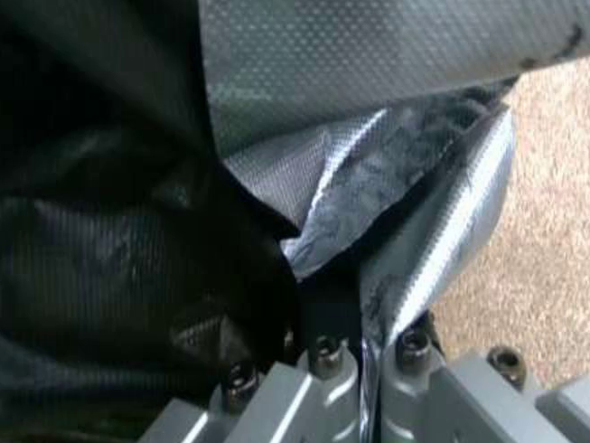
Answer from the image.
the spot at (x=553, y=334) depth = 27.6 cm
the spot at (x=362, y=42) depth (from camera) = 7.6 cm
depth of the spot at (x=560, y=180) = 31.5 cm
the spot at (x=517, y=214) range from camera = 30.4 cm
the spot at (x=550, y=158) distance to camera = 32.1 cm
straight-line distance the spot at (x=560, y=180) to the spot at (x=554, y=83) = 7.1 cm
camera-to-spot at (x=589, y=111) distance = 33.7 cm
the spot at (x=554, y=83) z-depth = 34.6 cm
